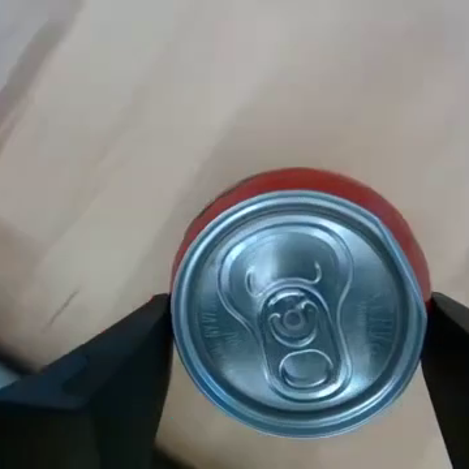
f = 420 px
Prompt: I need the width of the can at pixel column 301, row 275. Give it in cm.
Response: The estimated width of the can at pixel column 301, row 275 is 5.4 centimeters.

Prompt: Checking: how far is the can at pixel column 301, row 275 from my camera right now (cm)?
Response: In this image, the depth of the can at pixel column 301, row 275 is roughly 8.8 centimeters.

